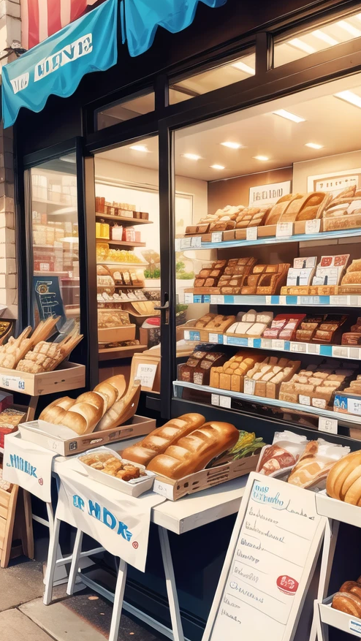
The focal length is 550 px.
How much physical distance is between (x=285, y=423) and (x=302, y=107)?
186 centimetres

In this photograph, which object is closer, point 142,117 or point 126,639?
point 126,639

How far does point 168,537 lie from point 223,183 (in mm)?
2410

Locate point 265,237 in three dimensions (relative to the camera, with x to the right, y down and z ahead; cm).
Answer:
(46, -45, 299)

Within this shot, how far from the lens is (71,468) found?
2.87 meters

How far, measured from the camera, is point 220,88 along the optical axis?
3.07 metres

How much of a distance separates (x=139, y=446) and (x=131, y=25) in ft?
7.33

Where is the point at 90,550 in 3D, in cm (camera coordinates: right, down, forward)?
(-57, 145, 343)

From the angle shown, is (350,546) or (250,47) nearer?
(350,546)

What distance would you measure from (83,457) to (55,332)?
1.75 m

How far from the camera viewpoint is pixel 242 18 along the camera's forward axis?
9.62 feet

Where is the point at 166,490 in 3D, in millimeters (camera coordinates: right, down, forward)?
(-61, 764, 2461)

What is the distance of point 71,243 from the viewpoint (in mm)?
4450

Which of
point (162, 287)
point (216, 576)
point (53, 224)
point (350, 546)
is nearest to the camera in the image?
point (350, 546)

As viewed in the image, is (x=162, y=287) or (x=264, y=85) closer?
(x=264, y=85)

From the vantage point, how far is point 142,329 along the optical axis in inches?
222

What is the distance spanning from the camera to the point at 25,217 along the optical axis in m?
4.88

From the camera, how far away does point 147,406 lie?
12.0 ft

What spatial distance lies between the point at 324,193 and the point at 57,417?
6.43 ft

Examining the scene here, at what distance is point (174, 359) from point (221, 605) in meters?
1.50

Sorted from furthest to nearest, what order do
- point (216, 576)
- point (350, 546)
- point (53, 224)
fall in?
point (53, 224), point (216, 576), point (350, 546)

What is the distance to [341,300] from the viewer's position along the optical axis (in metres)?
2.62

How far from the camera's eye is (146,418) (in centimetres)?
345
